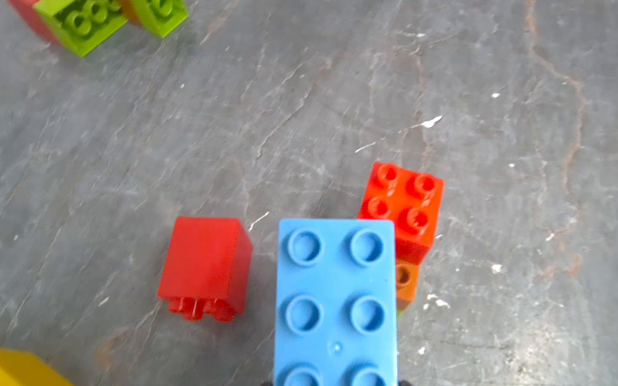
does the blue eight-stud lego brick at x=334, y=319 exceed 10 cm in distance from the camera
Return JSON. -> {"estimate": false}
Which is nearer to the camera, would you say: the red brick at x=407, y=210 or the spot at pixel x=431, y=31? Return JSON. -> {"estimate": "red brick at x=407, y=210"}
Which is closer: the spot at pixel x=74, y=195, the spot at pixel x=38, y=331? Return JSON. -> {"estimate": "spot at pixel x=38, y=331"}
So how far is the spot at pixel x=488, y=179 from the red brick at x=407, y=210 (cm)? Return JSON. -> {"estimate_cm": 10.4}
